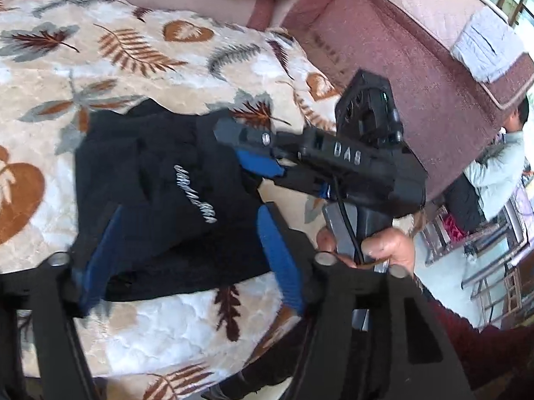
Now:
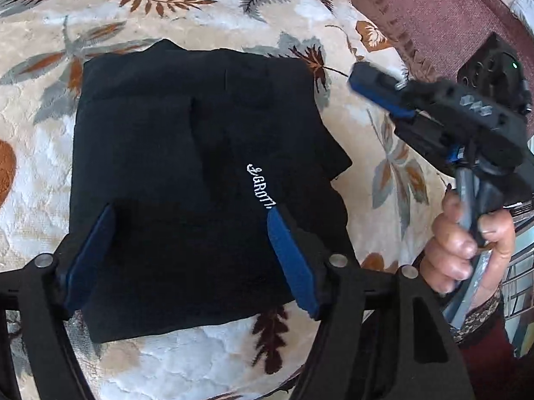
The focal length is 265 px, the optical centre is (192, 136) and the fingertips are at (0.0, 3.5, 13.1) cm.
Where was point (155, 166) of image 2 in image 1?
[149, 186]
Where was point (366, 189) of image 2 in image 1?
[299, 209]
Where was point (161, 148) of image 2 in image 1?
[152, 175]
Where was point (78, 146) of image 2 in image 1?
[89, 173]
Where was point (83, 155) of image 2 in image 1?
[93, 180]
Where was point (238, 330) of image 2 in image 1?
[204, 299]
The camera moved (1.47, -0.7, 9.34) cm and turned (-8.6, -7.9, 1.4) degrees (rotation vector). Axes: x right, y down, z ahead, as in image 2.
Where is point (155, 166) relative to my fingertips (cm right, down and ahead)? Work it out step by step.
In image 1: (149, 186)
Lens distortion: small
Corrected for the turn = (149, 186) rotated by (8.6, 7.9, -1.4) degrees = (187, 146)
Shift in x = 187 - 155 = 32 px
Pixels from centre = 187 - 192 = -5 px
Depth = (focal length · move right - pixels from centre · move ahead) / shift = (265 · 1.47 - (-5) · 9.34) / 32 = (389.55 - (-46.7)) / 32 = 436.25 / 32 = 13.6 cm
Right of the camera = (x - centre x) · depth / focal length = (155 - 192) · 13.6 / 265 = -1.9 cm
Down from the camera = (y - centre y) · depth / focal length = (166 - 136) · 13.6 / 265 = 1.5 cm
From the fingertips = (right, down, depth) - fingertips = (-1.9, 1.5, 13.6) - (0.0, 3.5, 13.1) = (-1.9, -2.0, 0.5) cm
If I closed now, would that point be between the fingertips? maybe
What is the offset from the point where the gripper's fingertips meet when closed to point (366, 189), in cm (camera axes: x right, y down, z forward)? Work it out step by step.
In image 1: (299, 209)
Lens distortion: too large to triangulate
Depth ≈ 22.2 cm
Right of the camera ≈ 17.6 cm
Down from the camera ≈ 5.4 cm
From the fingertips = (right, down, depth) - fingertips = (17.6, 5.4, 22.2) - (0.0, 3.5, 13.1) = (17.6, 1.9, 9.1) cm
If I closed now, would that point be between the fingertips? no
